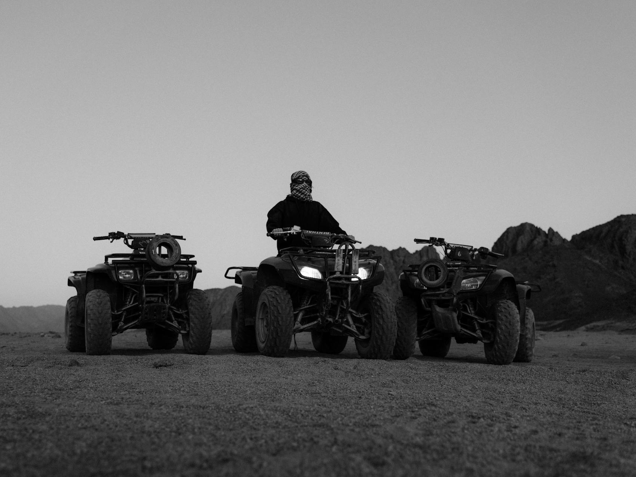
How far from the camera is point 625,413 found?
212 inches

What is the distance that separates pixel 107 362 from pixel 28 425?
442 cm

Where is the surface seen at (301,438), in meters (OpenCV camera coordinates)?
(-0.09, 1.08, 3.62)

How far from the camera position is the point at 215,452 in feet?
10.6

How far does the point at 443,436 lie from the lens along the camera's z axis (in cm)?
385

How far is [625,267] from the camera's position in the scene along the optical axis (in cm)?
4387

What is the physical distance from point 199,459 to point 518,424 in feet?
7.59

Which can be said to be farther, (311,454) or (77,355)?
(77,355)

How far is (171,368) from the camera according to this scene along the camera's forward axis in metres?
7.57

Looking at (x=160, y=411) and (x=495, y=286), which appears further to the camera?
(x=495, y=286)

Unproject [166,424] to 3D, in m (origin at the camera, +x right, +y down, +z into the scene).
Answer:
(-0.90, 1.10, 3.94)

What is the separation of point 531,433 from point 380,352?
513cm

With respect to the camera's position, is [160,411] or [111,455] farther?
[160,411]

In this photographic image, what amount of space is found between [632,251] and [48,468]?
1865 inches

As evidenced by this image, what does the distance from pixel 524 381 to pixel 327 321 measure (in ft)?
9.42

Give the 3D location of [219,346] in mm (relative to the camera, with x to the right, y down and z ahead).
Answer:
(-2055, 2246, 13919)

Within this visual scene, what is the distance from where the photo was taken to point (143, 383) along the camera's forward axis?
19.8 ft

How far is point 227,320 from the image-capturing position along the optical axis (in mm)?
42460

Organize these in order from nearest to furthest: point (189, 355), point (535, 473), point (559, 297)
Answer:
point (535, 473) → point (189, 355) → point (559, 297)

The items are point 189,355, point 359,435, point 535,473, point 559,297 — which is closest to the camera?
point 535,473

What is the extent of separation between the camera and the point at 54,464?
2989mm

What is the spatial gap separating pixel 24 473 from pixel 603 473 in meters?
2.63

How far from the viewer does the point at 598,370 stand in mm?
8732
